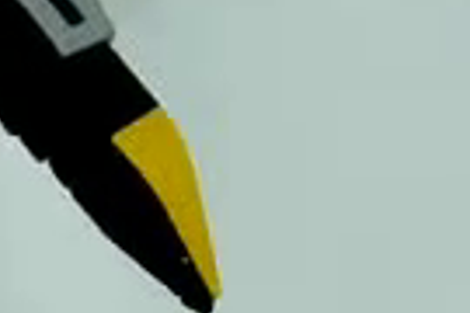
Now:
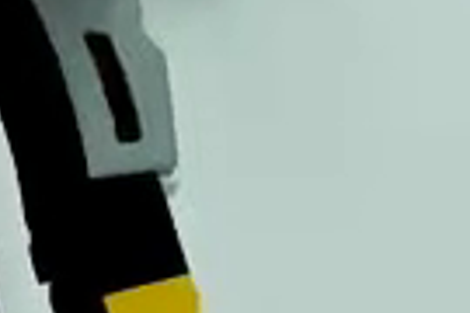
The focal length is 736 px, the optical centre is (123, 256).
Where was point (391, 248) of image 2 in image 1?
[305, 217]
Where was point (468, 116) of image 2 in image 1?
[386, 88]
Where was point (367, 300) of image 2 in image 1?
[279, 268]
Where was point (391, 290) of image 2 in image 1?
[304, 257]
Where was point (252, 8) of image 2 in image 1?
out of view
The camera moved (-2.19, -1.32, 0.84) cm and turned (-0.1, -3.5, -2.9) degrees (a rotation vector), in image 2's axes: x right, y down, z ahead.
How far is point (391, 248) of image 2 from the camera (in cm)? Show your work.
In image 1: (305, 217)
Lens distortion: too large to triangulate
Depth ≈ 40.9 cm
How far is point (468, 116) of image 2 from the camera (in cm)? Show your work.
In image 1: (386, 88)
Lens distortion: too large to triangulate
Depth ≈ 53.6 cm
